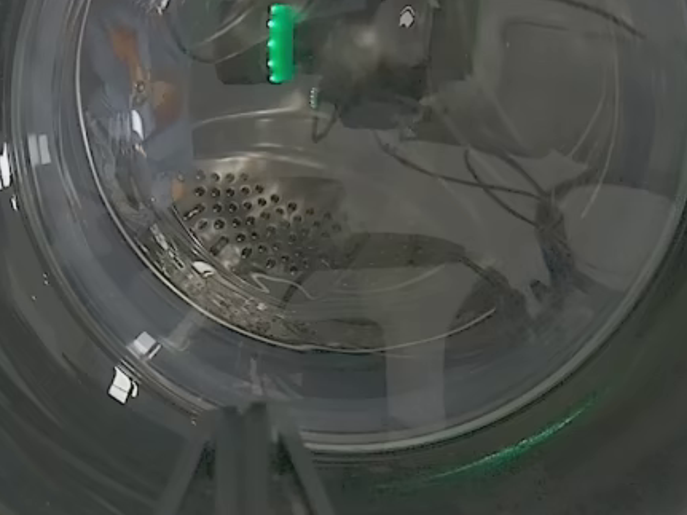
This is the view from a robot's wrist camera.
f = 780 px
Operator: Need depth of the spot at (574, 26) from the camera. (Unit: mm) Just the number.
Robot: 330
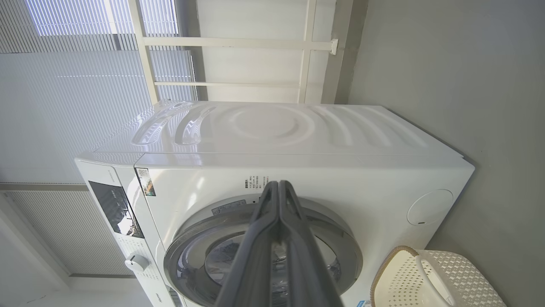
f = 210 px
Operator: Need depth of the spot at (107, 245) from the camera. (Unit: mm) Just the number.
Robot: 1716
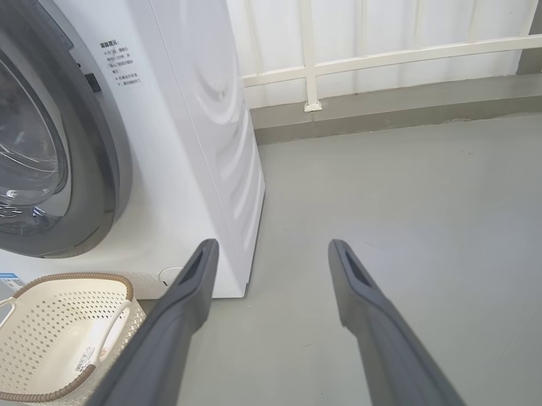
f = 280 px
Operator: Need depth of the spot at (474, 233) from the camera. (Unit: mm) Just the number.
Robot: 595
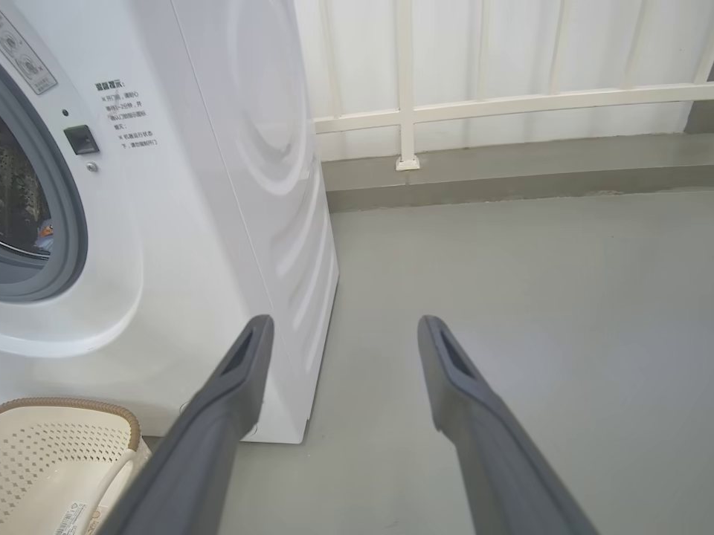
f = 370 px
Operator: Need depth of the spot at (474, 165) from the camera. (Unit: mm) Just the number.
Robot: 1063
